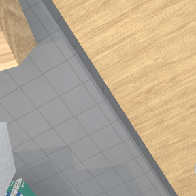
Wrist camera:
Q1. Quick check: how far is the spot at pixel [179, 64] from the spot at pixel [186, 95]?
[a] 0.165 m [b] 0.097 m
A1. a

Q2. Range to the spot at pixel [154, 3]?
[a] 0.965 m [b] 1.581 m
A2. a

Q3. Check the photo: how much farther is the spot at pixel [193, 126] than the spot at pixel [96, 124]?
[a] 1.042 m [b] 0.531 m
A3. a

